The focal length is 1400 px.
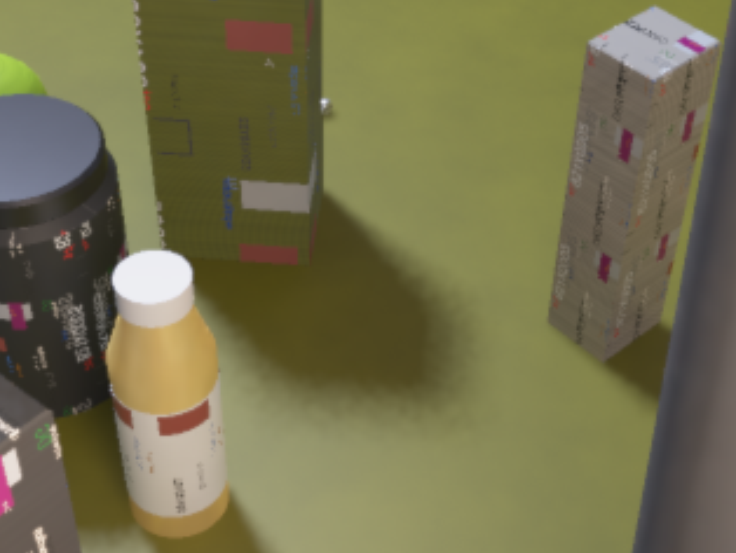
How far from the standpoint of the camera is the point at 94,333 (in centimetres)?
64.5

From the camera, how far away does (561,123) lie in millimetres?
854

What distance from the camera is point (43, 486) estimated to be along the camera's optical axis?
313 mm

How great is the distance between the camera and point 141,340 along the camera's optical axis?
55.1 cm

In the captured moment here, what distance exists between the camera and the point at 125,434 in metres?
0.59

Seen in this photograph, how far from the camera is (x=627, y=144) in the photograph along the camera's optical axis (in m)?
0.62

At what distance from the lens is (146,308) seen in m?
0.54

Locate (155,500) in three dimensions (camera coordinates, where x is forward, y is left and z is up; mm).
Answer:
(608, 91, -96)

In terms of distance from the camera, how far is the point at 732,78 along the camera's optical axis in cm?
24.8

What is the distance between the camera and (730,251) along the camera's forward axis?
26.4cm
